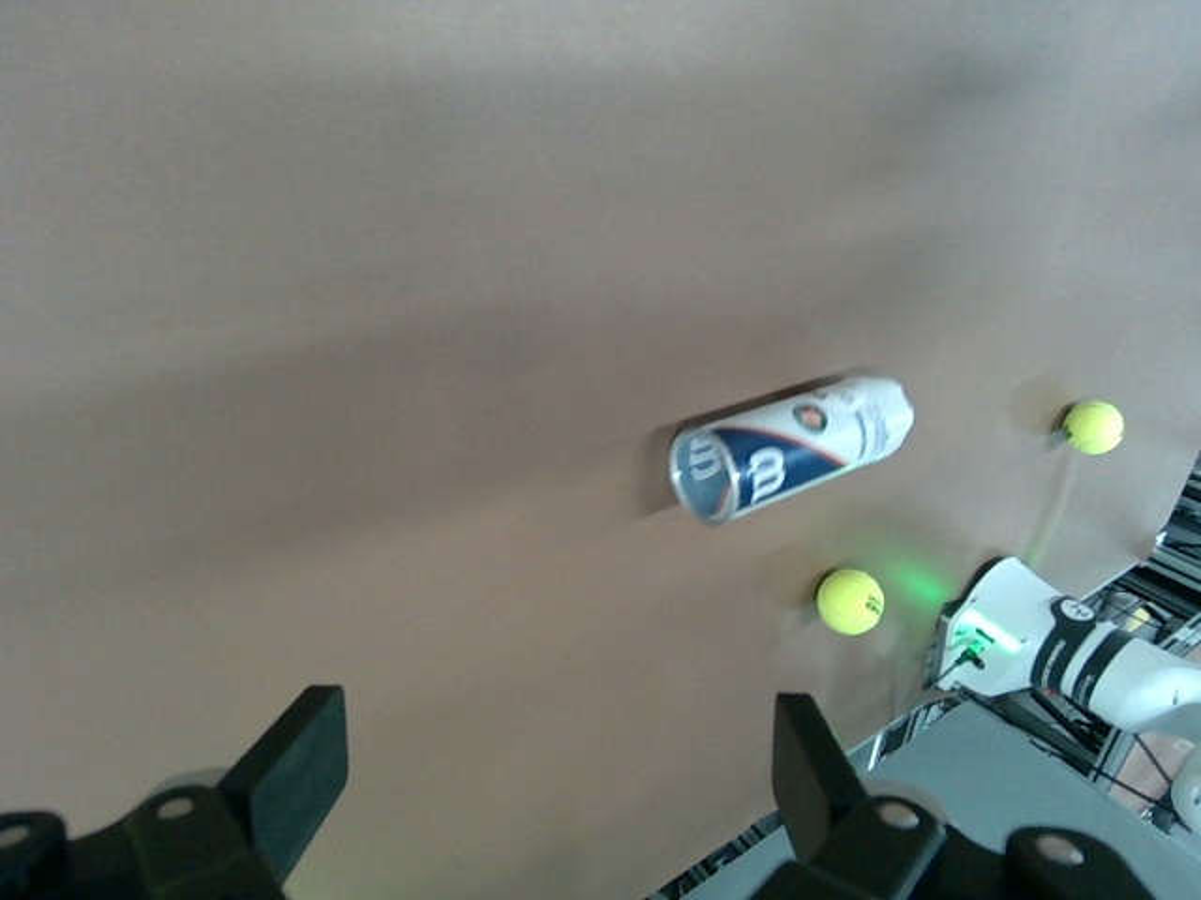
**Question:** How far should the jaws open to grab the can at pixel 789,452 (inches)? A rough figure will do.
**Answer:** 3

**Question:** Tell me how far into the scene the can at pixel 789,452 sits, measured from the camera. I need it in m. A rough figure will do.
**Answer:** 0.56

